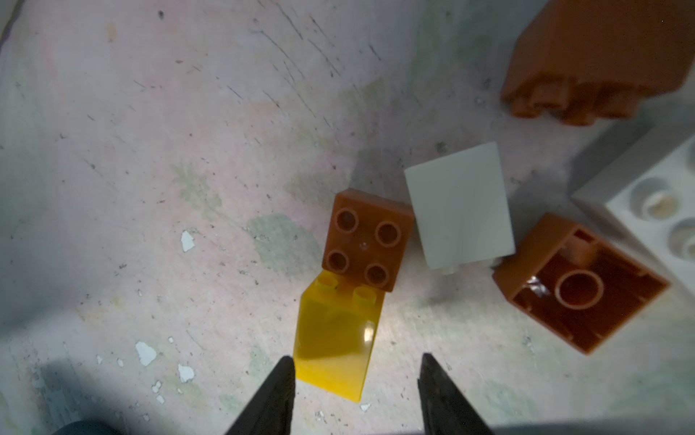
Find which of the point at (351,289) and the point at (119,101) lies farther from the camera. Tell me briefly.
Answer:
Looks like the point at (119,101).
Find which of the point at (541,410) and the point at (121,123) lies farther from the camera. Tell me briefly.
Answer:
Looks like the point at (121,123).
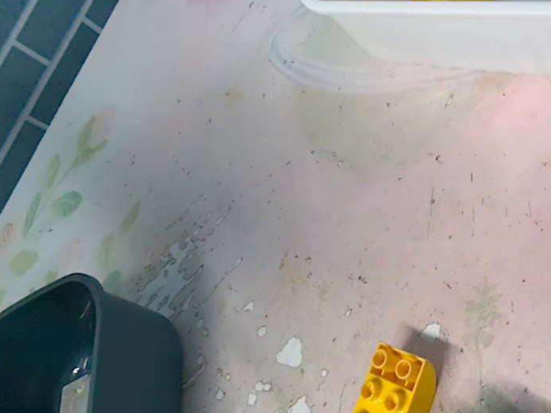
Find which of the point at (500,237) and the point at (156,79) lies farther from the camera. Tell me briefly.
Answer:
Looks like the point at (156,79).
Find which of the point at (147,392) and the point at (462,360) lies farther from the camera. Tell me briefly.
Answer:
Looks like the point at (147,392).
